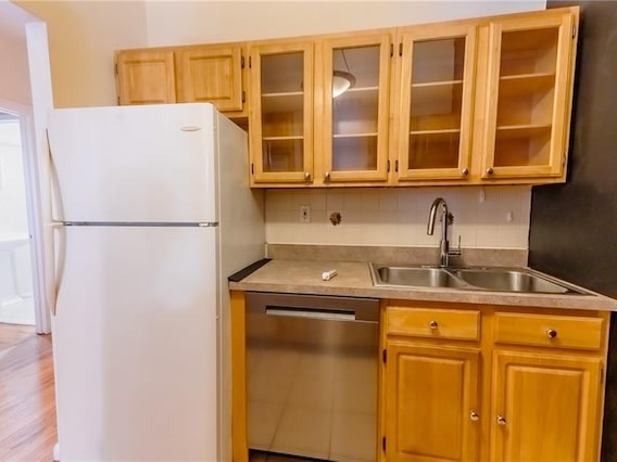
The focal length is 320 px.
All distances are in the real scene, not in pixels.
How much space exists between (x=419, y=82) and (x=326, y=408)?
1657 mm

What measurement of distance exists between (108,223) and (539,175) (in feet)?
6.43

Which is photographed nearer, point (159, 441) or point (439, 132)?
point (159, 441)

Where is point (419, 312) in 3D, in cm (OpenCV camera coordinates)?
(48, 35, 138)

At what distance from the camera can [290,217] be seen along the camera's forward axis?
209cm

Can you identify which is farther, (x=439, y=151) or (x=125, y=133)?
(x=439, y=151)

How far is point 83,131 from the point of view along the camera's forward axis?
1303mm

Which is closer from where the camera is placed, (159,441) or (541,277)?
(159,441)

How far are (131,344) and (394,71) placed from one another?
1.77 metres

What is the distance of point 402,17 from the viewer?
1885 millimetres

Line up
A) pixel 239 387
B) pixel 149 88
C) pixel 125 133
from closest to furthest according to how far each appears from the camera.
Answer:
pixel 125 133 < pixel 239 387 < pixel 149 88

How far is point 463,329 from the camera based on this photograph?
136 centimetres

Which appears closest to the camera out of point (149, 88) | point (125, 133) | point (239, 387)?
point (125, 133)

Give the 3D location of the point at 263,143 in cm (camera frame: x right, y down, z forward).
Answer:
(-25, -49, 177)

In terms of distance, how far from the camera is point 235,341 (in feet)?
4.99

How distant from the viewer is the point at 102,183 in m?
1.32

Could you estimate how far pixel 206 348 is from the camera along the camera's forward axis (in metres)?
1.34

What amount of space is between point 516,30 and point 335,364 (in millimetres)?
1760

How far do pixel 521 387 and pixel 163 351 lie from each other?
1504mm

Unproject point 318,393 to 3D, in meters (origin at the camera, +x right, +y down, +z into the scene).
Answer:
(0.05, 0.75, 1.49)

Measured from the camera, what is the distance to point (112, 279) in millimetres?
1344

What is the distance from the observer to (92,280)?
1.36 meters

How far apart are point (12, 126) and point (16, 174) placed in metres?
0.54
